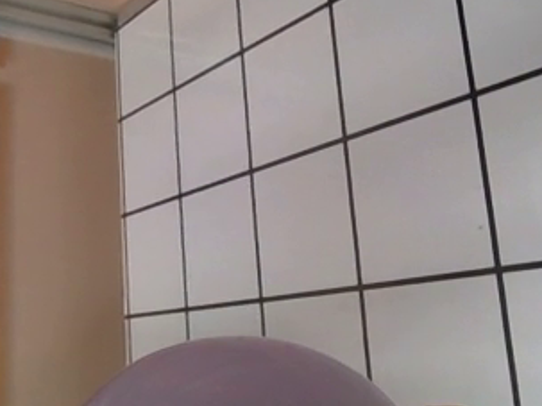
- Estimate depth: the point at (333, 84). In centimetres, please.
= 49.4
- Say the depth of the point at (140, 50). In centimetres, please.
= 69.9
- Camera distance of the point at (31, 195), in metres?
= 0.715
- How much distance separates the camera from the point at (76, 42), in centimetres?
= 77.2
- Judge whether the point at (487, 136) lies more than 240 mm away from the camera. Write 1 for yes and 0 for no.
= 1
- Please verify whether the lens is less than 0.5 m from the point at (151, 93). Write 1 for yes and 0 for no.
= 0
